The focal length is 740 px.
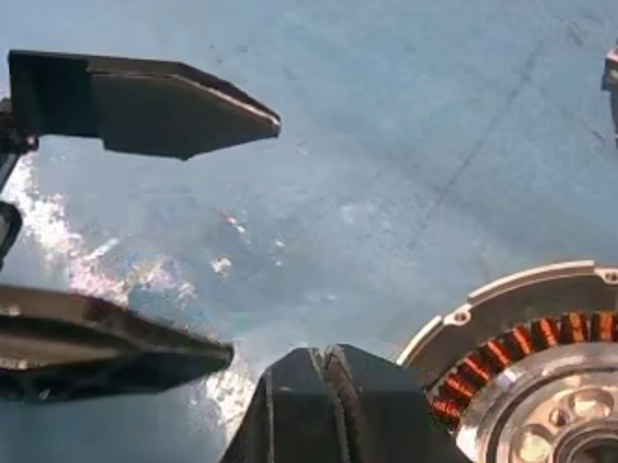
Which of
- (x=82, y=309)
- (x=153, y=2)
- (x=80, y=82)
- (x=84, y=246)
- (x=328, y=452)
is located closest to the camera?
(x=328, y=452)

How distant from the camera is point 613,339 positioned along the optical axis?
0.566 ft

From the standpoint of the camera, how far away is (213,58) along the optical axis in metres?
0.306

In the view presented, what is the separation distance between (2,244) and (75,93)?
0.153 ft

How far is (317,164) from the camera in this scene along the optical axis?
0.260 metres

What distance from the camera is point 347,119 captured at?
27.1cm

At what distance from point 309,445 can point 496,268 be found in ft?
0.524

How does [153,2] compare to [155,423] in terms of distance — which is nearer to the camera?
[155,423]

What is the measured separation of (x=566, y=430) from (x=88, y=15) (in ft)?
0.930

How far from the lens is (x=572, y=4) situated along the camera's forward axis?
0.290m

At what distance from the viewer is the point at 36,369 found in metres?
0.143

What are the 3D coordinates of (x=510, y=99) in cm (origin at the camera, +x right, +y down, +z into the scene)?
(6.9, -4.5, 26.5)

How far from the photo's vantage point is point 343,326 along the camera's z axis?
0.218 m

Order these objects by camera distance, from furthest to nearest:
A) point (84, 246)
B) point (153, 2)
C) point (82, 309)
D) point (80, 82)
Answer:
point (153, 2) > point (84, 246) > point (80, 82) > point (82, 309)

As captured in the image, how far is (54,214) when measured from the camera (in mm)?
269

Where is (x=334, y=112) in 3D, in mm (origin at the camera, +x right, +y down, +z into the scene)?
(8, -43, 274)

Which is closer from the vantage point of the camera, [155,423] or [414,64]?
[155,423]

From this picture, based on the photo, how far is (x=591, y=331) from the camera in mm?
177

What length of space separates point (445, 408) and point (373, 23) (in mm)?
178

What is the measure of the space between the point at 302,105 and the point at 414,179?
56 millimetres

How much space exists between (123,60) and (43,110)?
2.9 centimetres

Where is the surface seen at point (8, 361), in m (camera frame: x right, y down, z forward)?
(-0.060, 0.026, 0.141)

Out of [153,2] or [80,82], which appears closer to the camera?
[80,82]
